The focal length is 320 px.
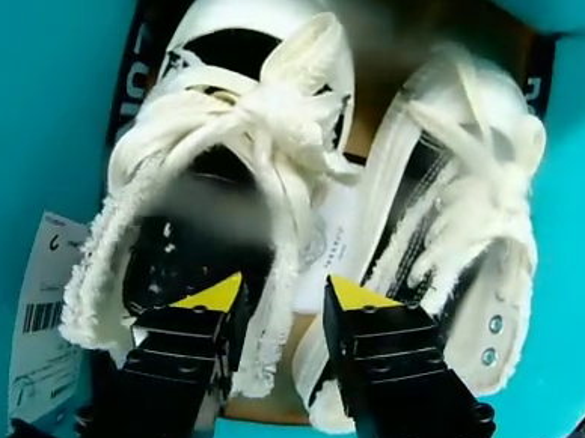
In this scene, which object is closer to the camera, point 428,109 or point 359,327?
point 359,327

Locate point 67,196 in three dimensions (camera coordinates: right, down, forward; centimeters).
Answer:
(-9.5, -0.6, 11.1)

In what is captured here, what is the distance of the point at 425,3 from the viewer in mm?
154

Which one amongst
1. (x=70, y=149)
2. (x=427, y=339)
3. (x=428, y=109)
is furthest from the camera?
(x=428, y=109)

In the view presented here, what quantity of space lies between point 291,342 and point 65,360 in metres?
0.155

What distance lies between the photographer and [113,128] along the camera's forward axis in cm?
13.3

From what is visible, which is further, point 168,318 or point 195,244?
point 195,244

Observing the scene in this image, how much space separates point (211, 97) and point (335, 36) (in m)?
0.052

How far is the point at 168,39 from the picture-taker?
0.492 feet

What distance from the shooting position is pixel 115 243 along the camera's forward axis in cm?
8.8

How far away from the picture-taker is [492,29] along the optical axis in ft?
0.528

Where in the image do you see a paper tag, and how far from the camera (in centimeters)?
(44, 318), 10.7 centimeters

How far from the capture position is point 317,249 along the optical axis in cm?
20.2

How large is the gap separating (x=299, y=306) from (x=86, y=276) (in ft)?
0.510

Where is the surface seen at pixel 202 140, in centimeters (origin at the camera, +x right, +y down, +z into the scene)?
(-2.9, -2.4, 9.6)

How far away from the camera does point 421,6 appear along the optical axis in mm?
154

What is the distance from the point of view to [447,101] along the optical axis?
0.131 m
